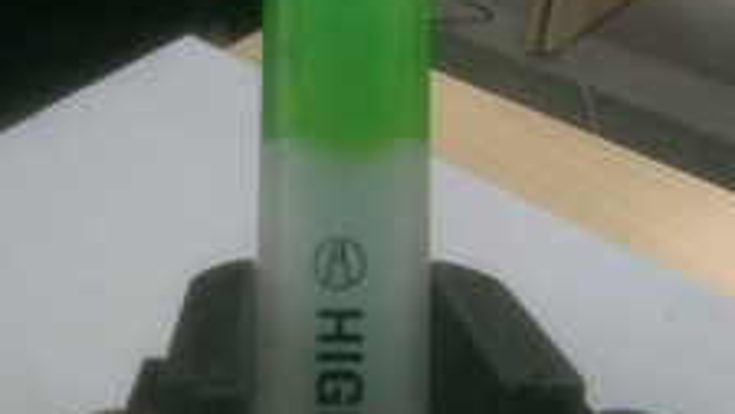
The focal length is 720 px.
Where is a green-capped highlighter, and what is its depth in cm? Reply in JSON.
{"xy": [346, 96], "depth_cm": 8.3}
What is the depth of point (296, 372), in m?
0.082
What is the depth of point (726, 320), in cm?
29.3
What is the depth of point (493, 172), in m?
0.395
